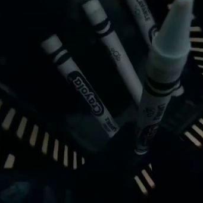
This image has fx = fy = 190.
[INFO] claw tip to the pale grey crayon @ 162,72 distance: 5.8 cm
